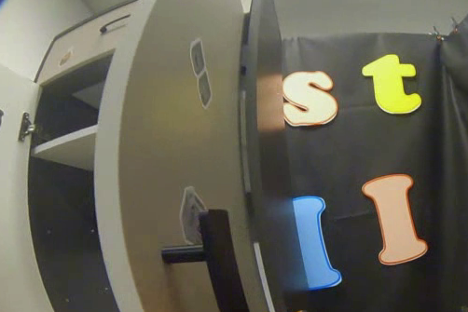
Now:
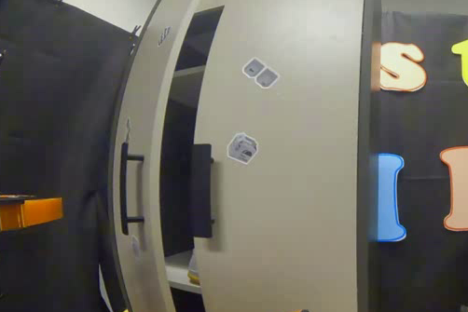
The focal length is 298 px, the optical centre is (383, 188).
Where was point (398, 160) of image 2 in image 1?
[318, 202]
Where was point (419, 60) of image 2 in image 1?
[327, 88]
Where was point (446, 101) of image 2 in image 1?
[361, 130]
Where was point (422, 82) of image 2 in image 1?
[334, 112]
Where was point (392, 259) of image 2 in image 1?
[333, 305]
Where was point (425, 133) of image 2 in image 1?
[343, 168]
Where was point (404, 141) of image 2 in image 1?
[321, 179]
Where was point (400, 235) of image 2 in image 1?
[334, 280]
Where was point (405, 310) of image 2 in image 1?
out of view
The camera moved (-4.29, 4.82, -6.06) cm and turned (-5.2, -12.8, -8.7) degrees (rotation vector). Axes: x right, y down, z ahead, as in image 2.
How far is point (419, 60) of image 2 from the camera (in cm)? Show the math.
In image 1: (327, 88)
Lens distortion: too large to triangulate
Depth ~ 102.0 cm
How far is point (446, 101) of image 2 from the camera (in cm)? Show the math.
In image 1: (361, 130)
Lens distortion: too large to triangulate
Depth ~ 102.4 cm
